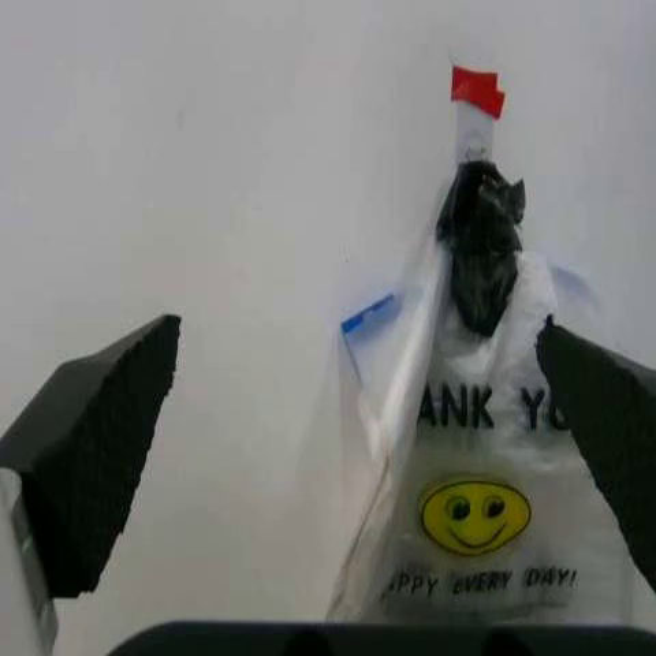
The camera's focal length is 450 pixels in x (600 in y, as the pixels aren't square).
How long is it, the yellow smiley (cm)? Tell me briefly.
Approximately 11.1 cm.

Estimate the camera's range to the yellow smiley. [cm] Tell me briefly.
Approximately 43.8 cm.

